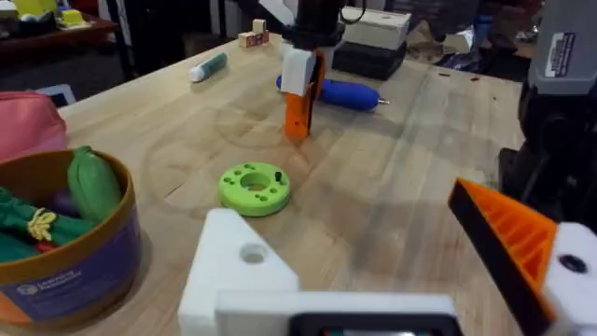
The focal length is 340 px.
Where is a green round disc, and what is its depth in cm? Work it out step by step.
Location: (254, 183)
Edges: (219, 189), (289, 189)
Span in the image = 289 − 219 = 70 px
Real span ≈ 8.4 cm
Distance = focal length × real span / span in the image = 340 × 8.4 / 70 = 40.8 cm
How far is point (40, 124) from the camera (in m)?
0.45
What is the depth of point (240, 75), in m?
0.76
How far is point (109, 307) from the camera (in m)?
0.30
